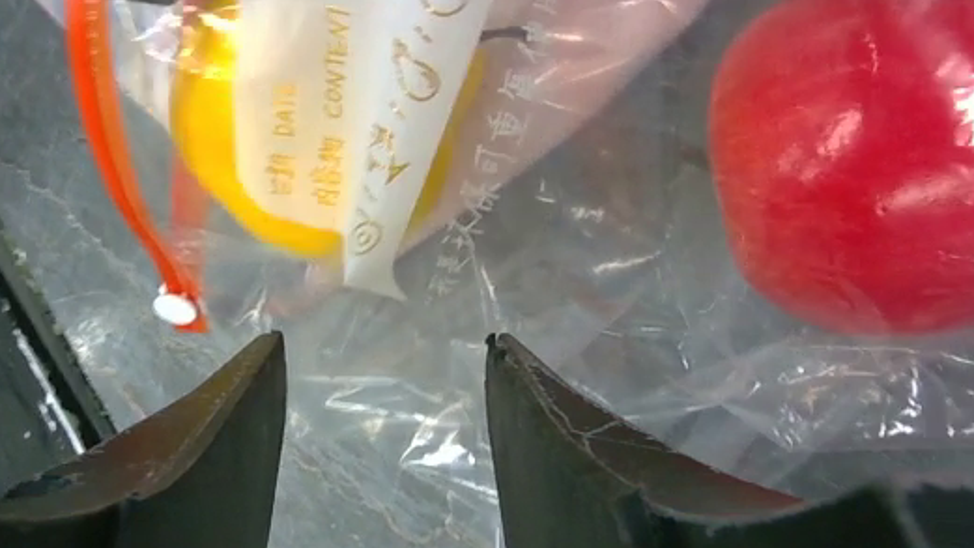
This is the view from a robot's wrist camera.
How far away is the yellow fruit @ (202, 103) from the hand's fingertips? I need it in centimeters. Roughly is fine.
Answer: 6 cm.
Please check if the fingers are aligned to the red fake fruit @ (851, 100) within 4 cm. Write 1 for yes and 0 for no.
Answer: 0
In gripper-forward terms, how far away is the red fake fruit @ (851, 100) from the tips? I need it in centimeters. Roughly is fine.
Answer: 3 cm.
